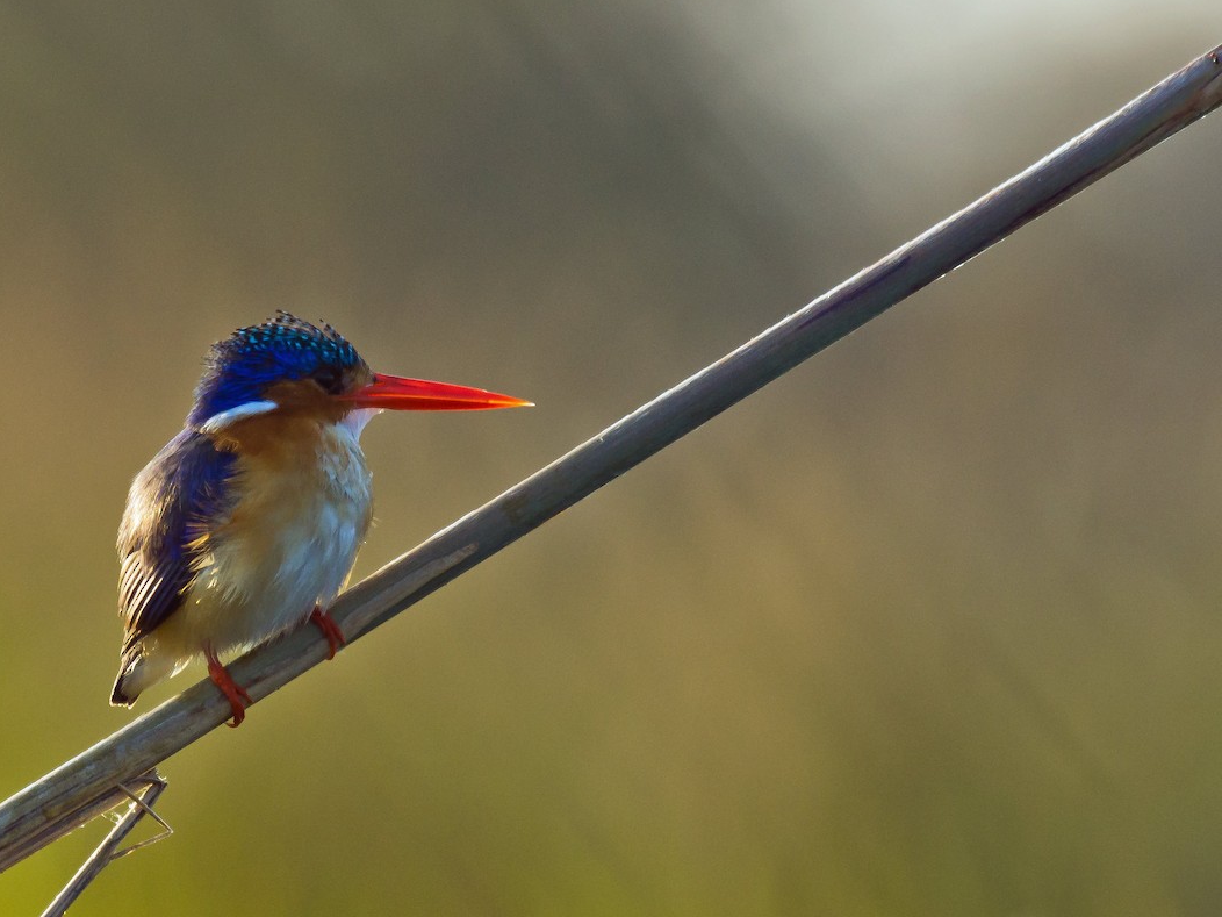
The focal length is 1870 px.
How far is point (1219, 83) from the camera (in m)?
0.268
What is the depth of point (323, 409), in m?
0.379
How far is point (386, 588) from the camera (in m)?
0.296
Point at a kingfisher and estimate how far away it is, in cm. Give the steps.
Location: (256, 503)
Edges: (127, 704), (352, 349)
Size in the image = sqrt((352 - 127)^2 + (704 - 349)^2) = 420 px
Actual size: about 8.1 cm
Depth = focal length * actual size / size in the image = 1870 * 8.1 / 420 = 36.1 cm
